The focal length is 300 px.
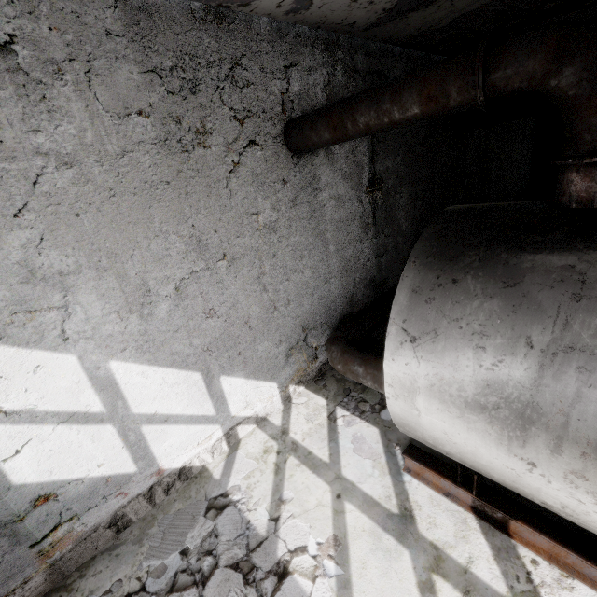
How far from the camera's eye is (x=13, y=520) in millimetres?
3648

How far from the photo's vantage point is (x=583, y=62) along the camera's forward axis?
261 cm

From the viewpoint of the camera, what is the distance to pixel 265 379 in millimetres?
6059

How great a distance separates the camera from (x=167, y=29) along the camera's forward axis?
12.8ft

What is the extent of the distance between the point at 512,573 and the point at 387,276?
253 inches

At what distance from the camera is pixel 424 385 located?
330 centimetres

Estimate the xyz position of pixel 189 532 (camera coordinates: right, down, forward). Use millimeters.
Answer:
(-1594, 3428, 4379)

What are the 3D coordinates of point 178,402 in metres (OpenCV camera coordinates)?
(-1.95, 1.69, 4.86)

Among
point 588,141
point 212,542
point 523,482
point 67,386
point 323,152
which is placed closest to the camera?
point 588,141

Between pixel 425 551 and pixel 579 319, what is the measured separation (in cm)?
331

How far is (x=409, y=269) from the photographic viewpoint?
354 cm

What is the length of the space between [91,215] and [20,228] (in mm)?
690

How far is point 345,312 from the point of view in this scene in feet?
24.7

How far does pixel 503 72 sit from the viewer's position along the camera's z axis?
9.84 feet

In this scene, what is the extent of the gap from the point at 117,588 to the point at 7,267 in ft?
14.0

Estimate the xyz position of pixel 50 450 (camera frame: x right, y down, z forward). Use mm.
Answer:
(-3142, 1923, 3787)

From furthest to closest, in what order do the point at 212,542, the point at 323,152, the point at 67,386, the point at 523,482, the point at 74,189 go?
the point at 323,152 > the point at 212,542 > the point at 67,386 > the point at 74,189 > the point at 523,482

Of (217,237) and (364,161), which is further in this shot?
(364,161)

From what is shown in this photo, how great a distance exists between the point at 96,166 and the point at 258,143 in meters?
2.51

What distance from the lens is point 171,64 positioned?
399 centimetres

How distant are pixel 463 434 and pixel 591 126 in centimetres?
318

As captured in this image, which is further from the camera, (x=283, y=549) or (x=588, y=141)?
(x=283, y=549)
